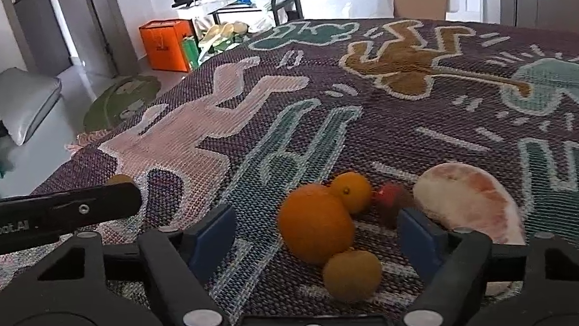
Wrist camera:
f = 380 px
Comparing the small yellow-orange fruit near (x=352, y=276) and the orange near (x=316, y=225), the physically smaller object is the small yellow-orange fruit.
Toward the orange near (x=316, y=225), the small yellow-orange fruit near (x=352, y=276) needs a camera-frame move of 1.6 cm left, 2.1 cm up and 1.4 cm forward.
